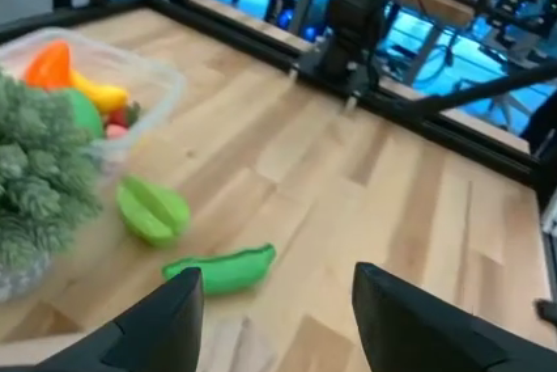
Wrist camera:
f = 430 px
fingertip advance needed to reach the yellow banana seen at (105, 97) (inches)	14.5
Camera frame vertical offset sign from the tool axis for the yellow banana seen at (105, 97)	up
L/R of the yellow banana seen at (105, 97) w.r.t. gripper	left
